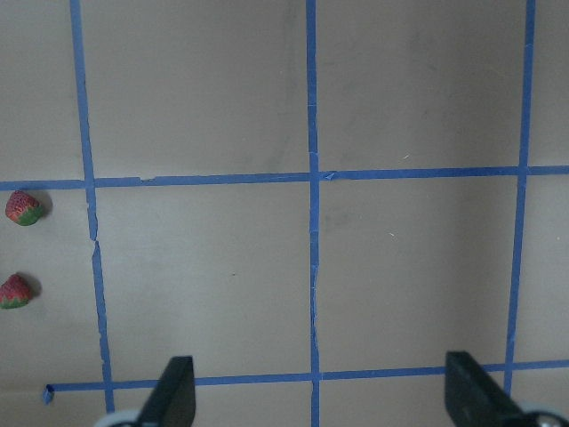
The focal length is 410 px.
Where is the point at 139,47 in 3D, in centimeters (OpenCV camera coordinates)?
(-15.1, -17.3, 42.6)

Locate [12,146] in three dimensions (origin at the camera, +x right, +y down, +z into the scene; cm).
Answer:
(-28.9, -7.3, 43.5)

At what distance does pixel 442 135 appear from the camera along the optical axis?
17.85 inches

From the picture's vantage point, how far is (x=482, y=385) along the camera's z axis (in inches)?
4.72

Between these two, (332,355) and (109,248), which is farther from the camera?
(332,355)

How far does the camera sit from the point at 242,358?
48.2 centimetres

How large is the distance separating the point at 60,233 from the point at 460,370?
0.441m

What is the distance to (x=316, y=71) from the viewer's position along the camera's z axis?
1.434ft

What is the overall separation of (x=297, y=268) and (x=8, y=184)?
32.5 cm

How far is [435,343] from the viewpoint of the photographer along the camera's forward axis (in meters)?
0.491

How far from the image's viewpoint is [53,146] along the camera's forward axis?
0.437 metres

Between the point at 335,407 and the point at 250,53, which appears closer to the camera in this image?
the point at 250,53

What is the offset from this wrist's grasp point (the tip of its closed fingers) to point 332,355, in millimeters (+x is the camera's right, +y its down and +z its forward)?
(42, 108, 326)

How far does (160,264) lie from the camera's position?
461 mm

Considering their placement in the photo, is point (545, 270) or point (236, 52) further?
point (545, 270)

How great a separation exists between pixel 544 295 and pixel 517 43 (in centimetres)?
29.0

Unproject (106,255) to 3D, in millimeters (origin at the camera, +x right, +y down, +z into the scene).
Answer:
(-199, 45, 456)

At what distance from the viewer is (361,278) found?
0.474 meters

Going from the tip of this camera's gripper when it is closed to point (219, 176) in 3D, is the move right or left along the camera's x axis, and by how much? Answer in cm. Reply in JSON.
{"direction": "left", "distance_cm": 8.5}

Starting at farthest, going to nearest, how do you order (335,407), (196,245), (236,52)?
(335,407), (196,245), (236,52)

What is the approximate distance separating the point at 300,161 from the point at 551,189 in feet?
0.949

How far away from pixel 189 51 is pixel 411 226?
0.305 metres

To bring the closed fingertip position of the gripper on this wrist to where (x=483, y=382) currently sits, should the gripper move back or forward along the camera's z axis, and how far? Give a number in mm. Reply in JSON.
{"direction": "back", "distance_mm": 39}

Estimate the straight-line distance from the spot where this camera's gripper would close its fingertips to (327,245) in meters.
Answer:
0.309

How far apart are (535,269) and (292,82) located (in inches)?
13.94

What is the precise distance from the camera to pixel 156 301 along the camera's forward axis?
467 mm

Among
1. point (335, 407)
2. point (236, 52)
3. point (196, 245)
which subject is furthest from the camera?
point (335, 407)
